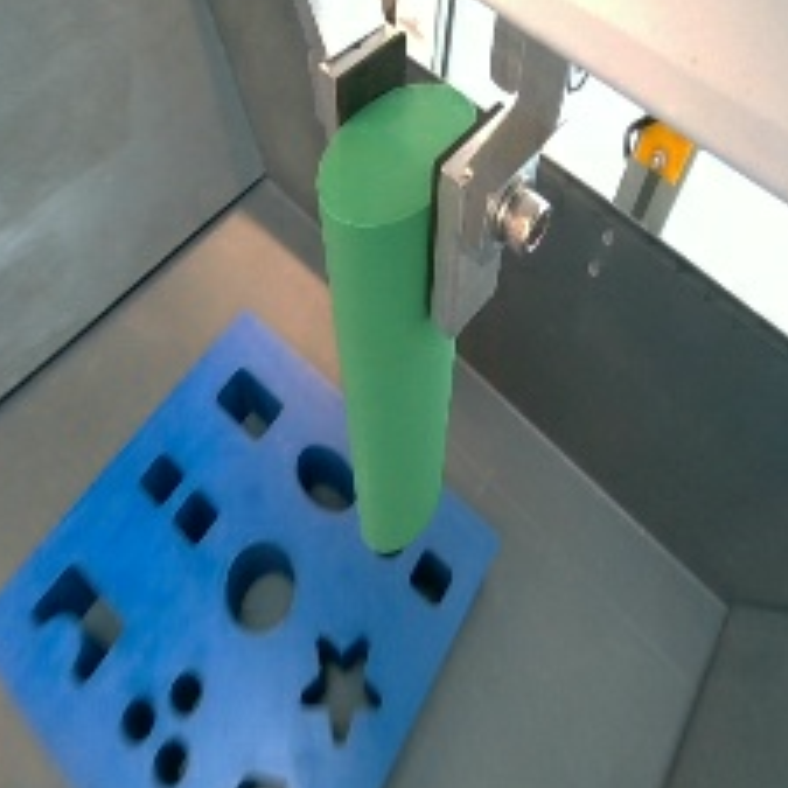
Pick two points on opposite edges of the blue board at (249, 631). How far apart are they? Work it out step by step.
Physical span: about 22.8 cm
Endpoints: (90, 491), (395, 759)
Apparent span = sqrt((395 - 90)^2 + (759 - 491)^2) = 406 px
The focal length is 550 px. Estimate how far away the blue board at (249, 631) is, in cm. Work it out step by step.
Distance = focal length * physical span / apparent span = 550 * 22.8 / 406 = 30.9 cm
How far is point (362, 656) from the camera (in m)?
0.350
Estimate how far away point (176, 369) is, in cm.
45.4
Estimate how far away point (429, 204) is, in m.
0.119
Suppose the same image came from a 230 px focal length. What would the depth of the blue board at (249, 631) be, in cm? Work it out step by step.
Distance = focal length * physical span / apparent span = 230 * 22.8 / 406 = 12.9 cm
